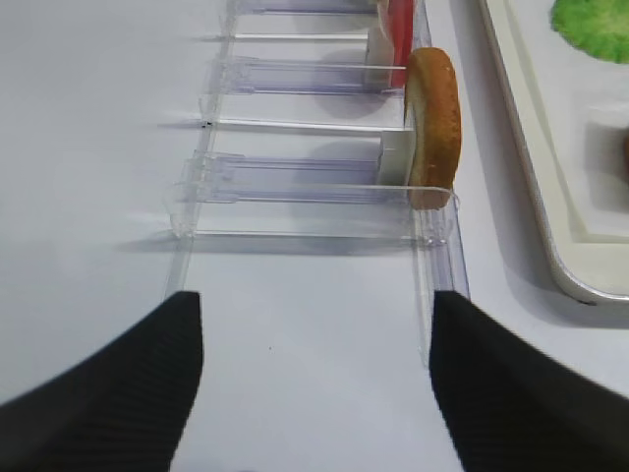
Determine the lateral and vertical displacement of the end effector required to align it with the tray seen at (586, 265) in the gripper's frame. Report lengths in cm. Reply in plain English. Go 16.5 centimeters right and 6.7 centimeters down.
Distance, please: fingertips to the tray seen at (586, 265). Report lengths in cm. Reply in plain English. 23.9 centimeters, roughly.
